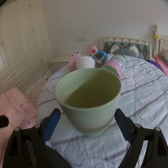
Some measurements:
Which is nearer to the camera, would you say: the striped white cloth at (147, 103) or the spot at (104, 72)?
spot at (104, 72)
How distant is the spot at (94, 56) from the pale green cup at (88, 103) in centimetres? Leave out the unit.
19.0
does the spot at (150, 75) sit closer to the lens than the spot at (51, 145) does
Yes or no?
no
What's the distance to the pale green cup at (88, 103) from the camera position in centimetres? Leave out the unit.
13.4
How much further from the lens than the spot at (128, 100) is the spot at (28, 70) in centimetres? Leave out the unit.
111.6
What is the distance between the camera and the spot at (117, 139) in centimetres? Leave out the unit.
9.4
